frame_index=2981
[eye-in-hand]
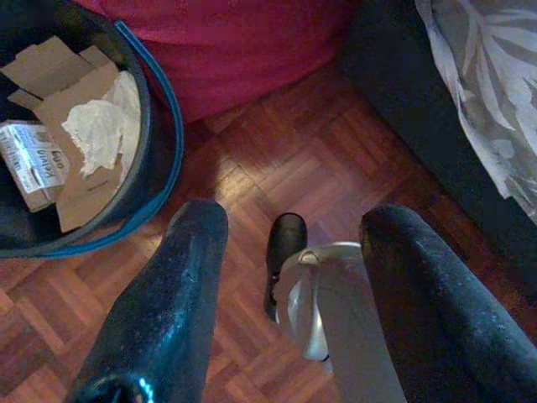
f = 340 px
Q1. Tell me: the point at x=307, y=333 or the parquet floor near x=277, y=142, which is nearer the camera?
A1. the point at x=307, y=333

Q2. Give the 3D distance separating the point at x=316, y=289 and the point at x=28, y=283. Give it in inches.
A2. 23.7 inches

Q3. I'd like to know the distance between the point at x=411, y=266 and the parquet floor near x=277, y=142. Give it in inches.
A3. 22.5 inches

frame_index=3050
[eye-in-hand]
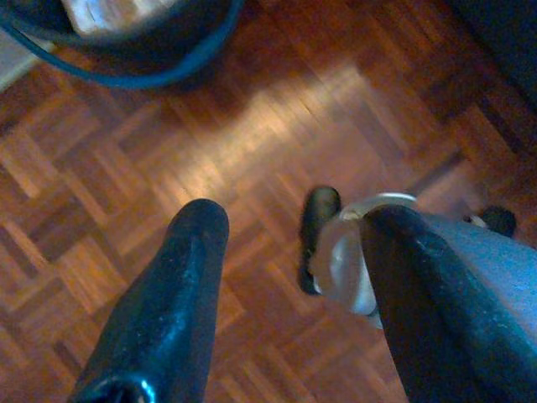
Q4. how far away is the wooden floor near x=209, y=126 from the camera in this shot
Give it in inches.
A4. 25.2 inches

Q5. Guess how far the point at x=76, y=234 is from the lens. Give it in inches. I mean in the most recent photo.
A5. 25.8 inches

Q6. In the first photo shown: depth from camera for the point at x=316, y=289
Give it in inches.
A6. 10.8 inches

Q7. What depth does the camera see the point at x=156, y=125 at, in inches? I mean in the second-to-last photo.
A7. 14.3 inches

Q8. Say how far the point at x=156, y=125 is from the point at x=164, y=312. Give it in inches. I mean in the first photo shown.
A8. 13.3 inches

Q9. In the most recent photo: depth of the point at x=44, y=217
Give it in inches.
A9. 25.9 inches

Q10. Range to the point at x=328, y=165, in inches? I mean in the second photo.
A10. 24.8 inches

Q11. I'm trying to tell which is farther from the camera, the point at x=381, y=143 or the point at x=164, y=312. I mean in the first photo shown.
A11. the point at x=381, y=143

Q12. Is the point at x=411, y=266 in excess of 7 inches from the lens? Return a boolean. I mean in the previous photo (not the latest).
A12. false

